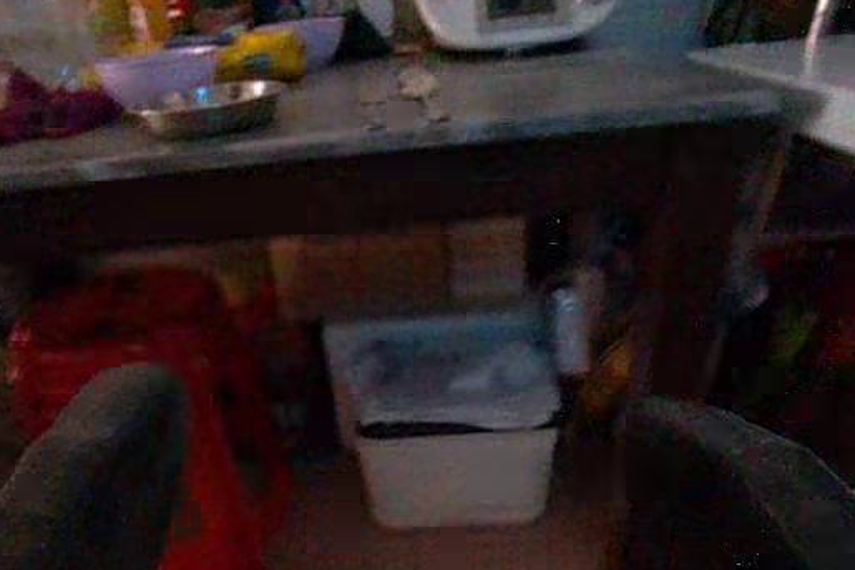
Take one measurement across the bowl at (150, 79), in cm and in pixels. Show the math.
Real span ~ 12.2 cm
Edges: (105, 87), (215, 70)
Apparent span = sqrt((215 - 105)**2 + (87 - 70)**2) = 111 px
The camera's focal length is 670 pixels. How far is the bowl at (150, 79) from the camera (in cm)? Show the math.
Distance from the camera = focal length * real span / apparent span = 670 * 12.2 / 111 = 73.6 cm
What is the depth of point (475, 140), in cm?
57.5
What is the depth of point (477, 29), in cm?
88.7
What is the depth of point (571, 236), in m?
1.250
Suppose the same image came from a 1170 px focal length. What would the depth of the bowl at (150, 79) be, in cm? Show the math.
Distance from the camera = focal length * real span / apparent span = 1170 * 12.2 / 111 = 128.6 cm
